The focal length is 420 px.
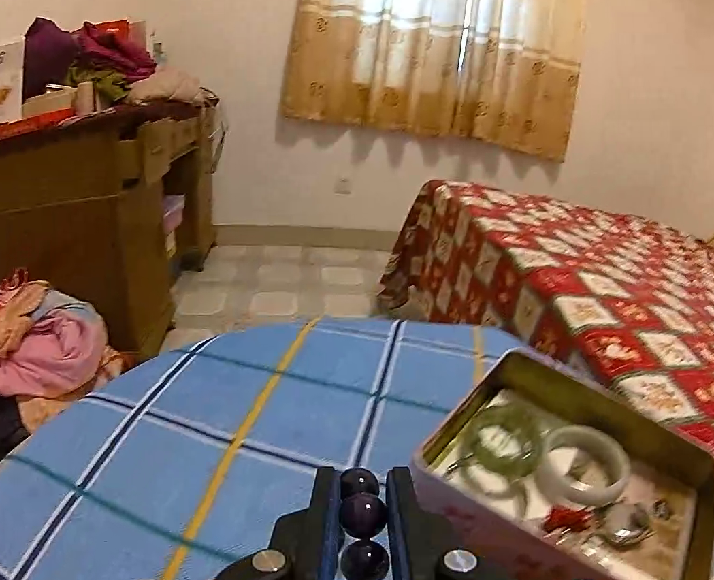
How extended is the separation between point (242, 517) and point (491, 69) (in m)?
2.172

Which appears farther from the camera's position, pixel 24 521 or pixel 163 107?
pixel 163 107

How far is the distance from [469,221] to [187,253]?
1.360 meters

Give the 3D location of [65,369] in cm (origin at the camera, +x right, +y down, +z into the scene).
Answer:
(-70.5, 15.6, 81.9)

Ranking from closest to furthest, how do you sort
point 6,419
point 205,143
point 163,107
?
point 6,419
point 163,107
point 205,143

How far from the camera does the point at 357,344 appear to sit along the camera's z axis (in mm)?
365

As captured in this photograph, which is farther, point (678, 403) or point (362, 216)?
point (362, 216)

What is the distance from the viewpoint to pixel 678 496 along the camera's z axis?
22.0 cm

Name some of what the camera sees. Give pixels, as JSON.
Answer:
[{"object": "dark bead bracelet", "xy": [363, 515]}]

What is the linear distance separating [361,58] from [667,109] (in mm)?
1869

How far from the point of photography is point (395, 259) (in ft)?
4.898

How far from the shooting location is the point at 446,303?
1074 mm

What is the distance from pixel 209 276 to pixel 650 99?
2.675 meters

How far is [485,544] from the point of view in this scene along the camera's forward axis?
18.7cm

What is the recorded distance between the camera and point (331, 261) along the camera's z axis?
82.65 inches

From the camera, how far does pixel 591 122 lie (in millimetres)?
1987

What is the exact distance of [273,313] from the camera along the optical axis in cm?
159.4

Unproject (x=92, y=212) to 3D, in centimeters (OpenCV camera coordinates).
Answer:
(-66.1, -22.7, 90.0)
